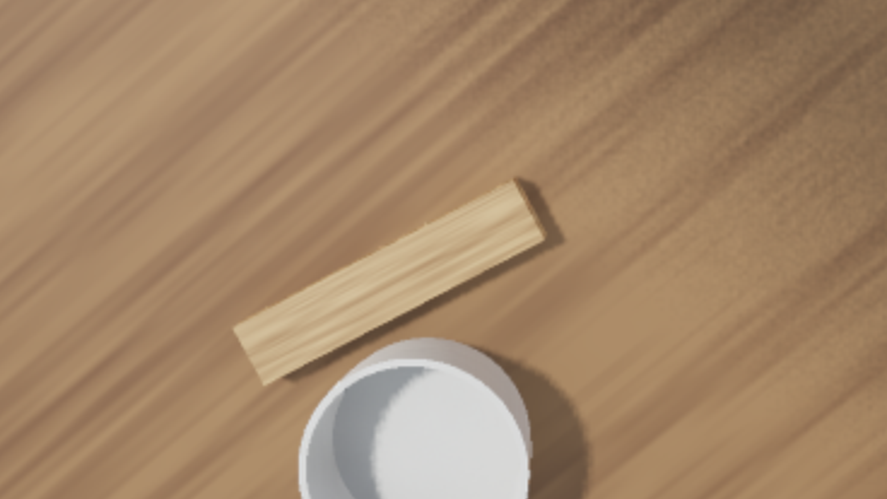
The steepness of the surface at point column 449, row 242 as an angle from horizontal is 0 deg.
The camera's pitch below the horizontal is 77 deg.
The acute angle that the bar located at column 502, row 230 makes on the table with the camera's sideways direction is 29 deg.
